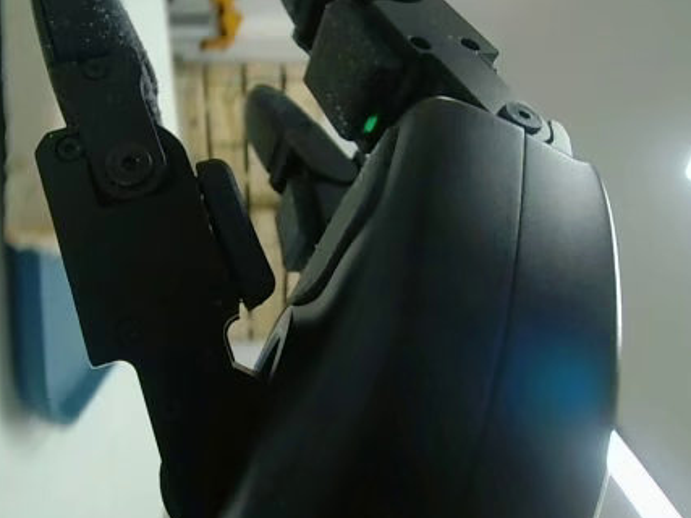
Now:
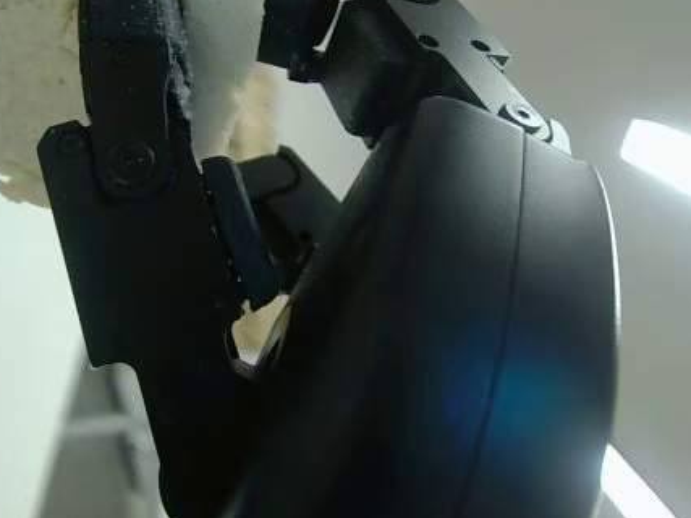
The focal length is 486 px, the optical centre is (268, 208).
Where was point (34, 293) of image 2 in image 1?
hidden
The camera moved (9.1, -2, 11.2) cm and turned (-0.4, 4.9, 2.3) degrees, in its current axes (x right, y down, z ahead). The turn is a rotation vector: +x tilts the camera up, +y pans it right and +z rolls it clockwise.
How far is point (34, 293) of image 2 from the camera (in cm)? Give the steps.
Same point in image 1: hidden, so can't triangulate
Depth by eye ≈ 56.0 cm
